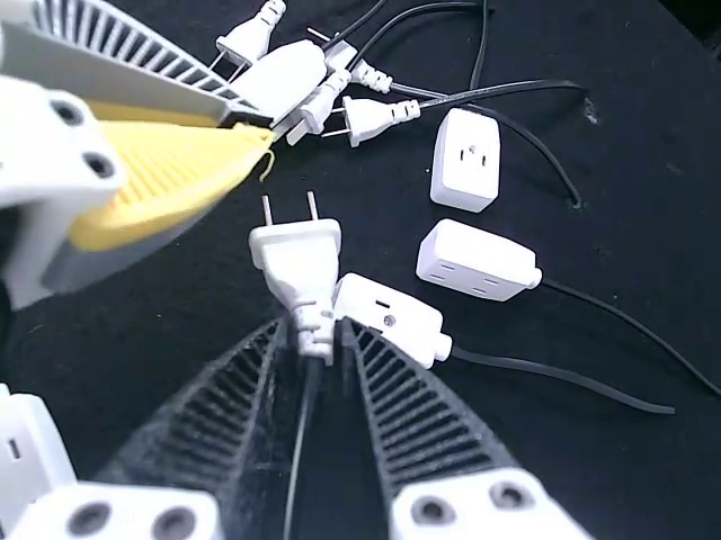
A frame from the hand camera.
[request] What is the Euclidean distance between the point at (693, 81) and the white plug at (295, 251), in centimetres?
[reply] Approx. 32.8 cm
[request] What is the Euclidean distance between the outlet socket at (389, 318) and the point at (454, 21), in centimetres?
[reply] Approx. 19.1 cm
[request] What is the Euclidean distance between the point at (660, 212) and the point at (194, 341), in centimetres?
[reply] Approx. 25.9 cm
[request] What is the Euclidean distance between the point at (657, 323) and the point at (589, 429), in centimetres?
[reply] Approx. 7.1 cm
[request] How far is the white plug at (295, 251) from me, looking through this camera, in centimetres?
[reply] Approx. 13.1 cm
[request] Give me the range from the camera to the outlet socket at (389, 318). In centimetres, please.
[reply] Approx. 21.6 cm
